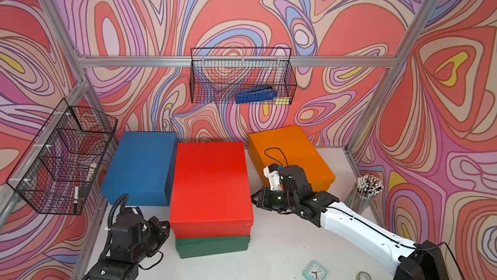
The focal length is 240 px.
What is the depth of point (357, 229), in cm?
50.8
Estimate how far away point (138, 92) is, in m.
1.031
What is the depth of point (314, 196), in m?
0.614
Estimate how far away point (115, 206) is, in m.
0.534
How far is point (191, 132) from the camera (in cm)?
120.0
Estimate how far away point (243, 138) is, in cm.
123.1
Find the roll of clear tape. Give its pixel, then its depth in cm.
(364, 278), 83.6 cm
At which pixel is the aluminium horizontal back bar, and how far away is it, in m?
(382, 62), 0.917 m
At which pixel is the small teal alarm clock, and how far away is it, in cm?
(313, 273), 82.4 cm
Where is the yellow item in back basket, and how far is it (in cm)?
(278, 101), 85.7 cm
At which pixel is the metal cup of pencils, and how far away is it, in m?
(367, 186), 0.855 m
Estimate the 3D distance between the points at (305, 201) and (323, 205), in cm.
4.3
